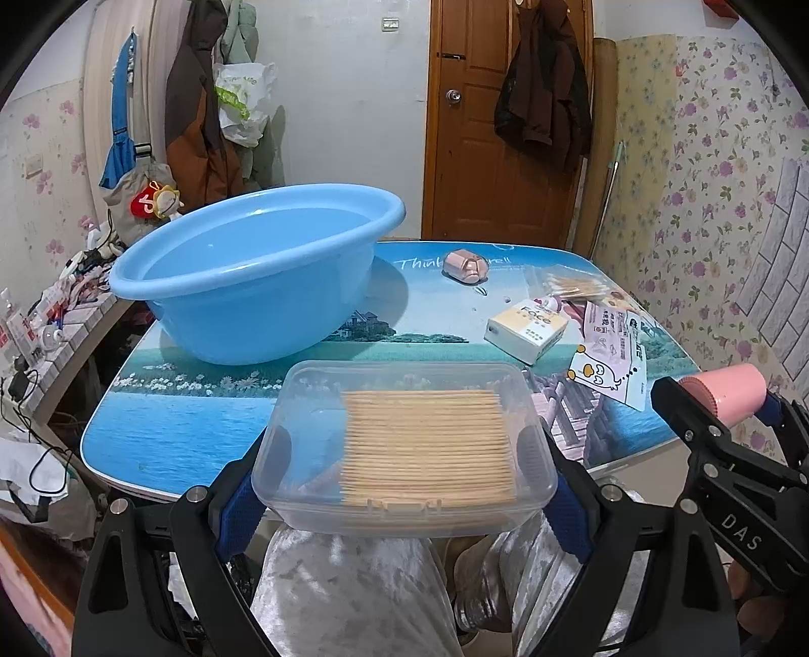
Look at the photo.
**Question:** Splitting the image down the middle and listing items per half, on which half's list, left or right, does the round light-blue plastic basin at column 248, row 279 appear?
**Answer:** left

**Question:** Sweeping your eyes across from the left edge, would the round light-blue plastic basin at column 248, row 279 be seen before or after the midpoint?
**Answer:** before

